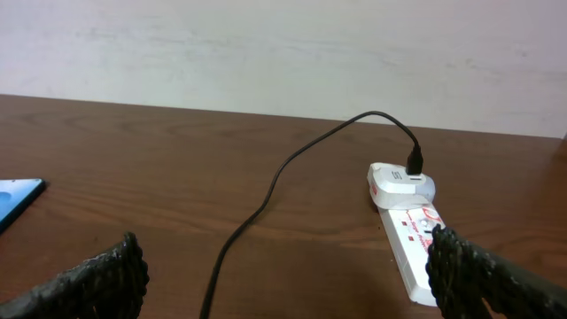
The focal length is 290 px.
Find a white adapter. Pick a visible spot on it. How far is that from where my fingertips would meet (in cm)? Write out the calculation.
Where the fingertips would meet: pixel (280, 263), depth: about 9.5 cm
White adapter: pixel (402, 191), depth: about 32.0 cm
Ahead = object depth - fingertip depth = 32.0 - 9.5 = 22.5 cm
Right of the fingertips: about 13.6 cm
Down from the fingertips: about 0.3 cm
Straight-line distance = sqrt(ahead^2 + right^2 + down^2) = sqrt(22.5^2 + 13.6^2 + 0.3^2) = 26.3 cm
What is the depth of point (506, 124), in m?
0.599
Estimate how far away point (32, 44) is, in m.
0.578
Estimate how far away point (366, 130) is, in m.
0.570
